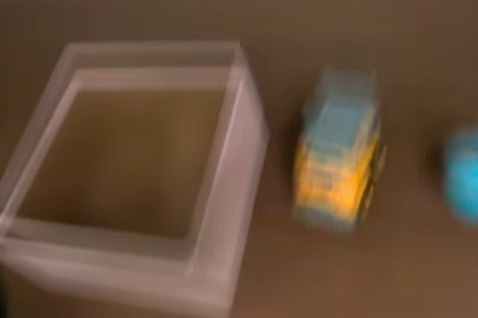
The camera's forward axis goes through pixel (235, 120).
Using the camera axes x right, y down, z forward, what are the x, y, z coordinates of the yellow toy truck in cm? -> 8.7, 2.5, 38.6
